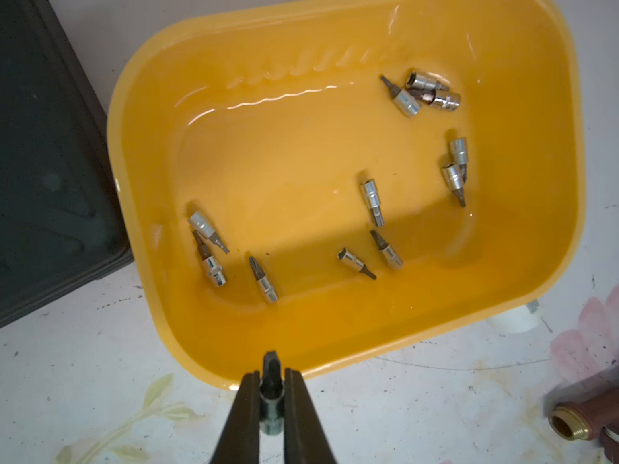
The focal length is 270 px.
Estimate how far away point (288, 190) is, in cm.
19.0
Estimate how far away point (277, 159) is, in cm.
18.6
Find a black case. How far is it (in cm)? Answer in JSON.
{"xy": [9, 230], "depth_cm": 11.2}
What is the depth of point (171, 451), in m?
0.20
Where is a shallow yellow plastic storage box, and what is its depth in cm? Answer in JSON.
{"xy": [256, 118], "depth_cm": 18.0}
